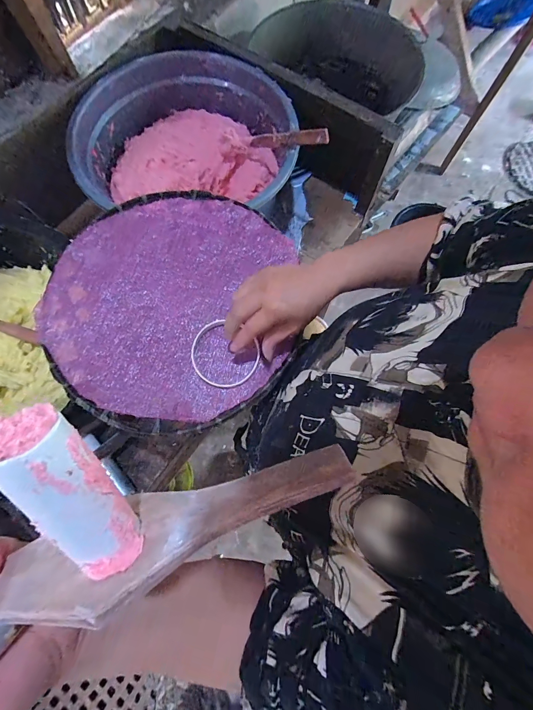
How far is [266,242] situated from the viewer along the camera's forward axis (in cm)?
47.1

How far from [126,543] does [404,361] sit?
22.5 centimetres

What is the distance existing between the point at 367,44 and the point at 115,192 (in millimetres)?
809

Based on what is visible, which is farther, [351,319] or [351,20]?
[351,20]

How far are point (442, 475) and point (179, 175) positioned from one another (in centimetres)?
70.1

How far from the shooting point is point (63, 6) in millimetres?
708

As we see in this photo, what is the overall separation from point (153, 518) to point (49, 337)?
0.352m

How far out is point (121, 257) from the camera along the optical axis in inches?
18.64

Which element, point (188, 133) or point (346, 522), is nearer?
point (346, 522)

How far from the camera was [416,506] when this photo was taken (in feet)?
0.652

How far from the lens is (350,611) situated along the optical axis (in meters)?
0.192

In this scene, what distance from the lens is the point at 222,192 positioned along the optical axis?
691 mm

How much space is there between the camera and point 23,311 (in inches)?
22.21

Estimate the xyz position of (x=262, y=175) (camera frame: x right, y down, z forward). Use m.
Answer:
(-0.009, -0.368, 0.666)

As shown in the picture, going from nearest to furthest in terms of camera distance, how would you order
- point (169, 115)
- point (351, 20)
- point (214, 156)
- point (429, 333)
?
point (429, 333)
point (214, 156)
point (169, 115)
point (351, 20)

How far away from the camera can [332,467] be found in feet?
0.596

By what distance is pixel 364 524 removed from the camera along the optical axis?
0.212 metres

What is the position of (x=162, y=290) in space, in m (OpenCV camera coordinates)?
(-0.148, -0.092, 0.461)

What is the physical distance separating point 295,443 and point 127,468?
0.433 metres

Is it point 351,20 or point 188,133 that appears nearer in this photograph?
point 188,133

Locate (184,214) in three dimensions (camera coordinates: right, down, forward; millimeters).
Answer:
(-125, -214, 493)

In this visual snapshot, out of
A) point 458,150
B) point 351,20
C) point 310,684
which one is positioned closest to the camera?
point 310,684

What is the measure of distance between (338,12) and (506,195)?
4.249 ft
